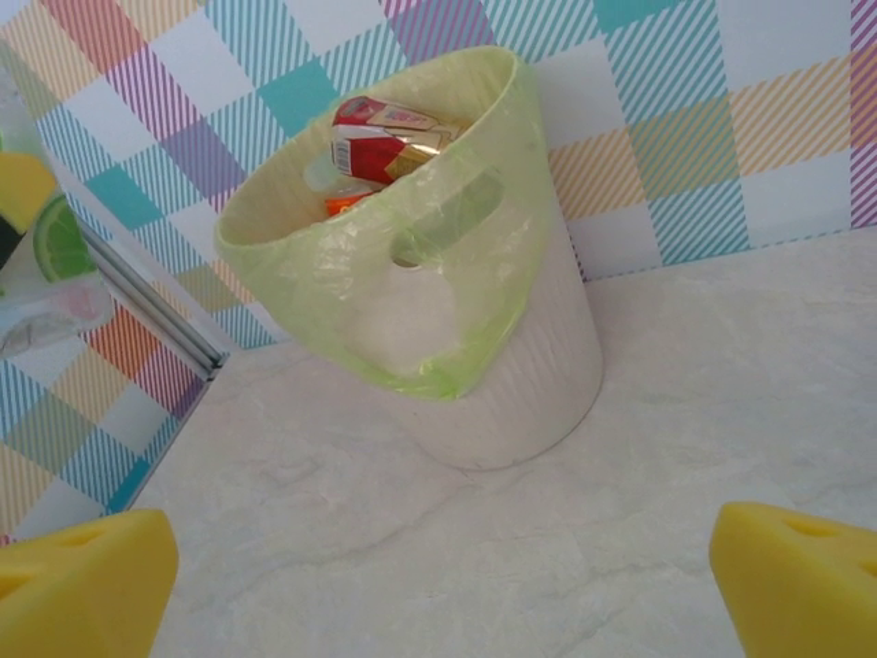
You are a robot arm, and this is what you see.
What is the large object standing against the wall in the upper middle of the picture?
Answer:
A lined waste bin
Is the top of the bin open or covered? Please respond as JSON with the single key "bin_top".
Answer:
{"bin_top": "open"}
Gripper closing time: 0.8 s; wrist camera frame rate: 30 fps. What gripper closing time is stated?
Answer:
The stated gripper closing time is 0.8 s.
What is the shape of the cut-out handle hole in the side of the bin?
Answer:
An elongated, rounded slot
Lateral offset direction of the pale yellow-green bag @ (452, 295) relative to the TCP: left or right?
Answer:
right
